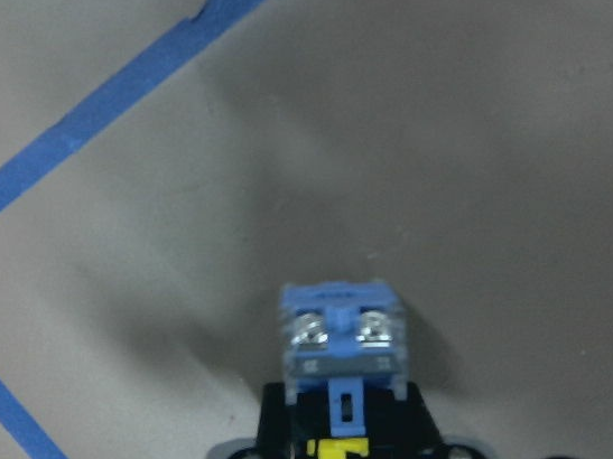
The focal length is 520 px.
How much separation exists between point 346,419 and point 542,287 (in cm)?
7.4

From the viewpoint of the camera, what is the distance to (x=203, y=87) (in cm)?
14.8

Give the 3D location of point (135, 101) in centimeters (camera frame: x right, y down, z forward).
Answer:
(-4.9, -3.7, 14.8)

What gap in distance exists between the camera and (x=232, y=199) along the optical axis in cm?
15.3

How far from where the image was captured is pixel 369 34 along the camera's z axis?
0.148m

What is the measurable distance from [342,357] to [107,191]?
8.4 cm

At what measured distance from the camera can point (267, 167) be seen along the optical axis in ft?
0.498

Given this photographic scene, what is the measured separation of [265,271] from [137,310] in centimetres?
4.2

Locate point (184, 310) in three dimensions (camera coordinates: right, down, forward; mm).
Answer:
(-38, 25, 159)

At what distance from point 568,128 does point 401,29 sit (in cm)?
5.6

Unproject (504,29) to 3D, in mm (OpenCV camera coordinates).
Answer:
(56, -57, 148)

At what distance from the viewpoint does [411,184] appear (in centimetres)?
15.4

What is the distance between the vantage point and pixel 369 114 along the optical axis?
0.151m

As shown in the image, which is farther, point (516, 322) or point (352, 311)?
point (516, 322)

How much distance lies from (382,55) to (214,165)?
58mm

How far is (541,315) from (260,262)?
0.287ft

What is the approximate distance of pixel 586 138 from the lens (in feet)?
0.499

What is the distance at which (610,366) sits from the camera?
0.533ft

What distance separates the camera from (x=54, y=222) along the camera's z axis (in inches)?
6.13
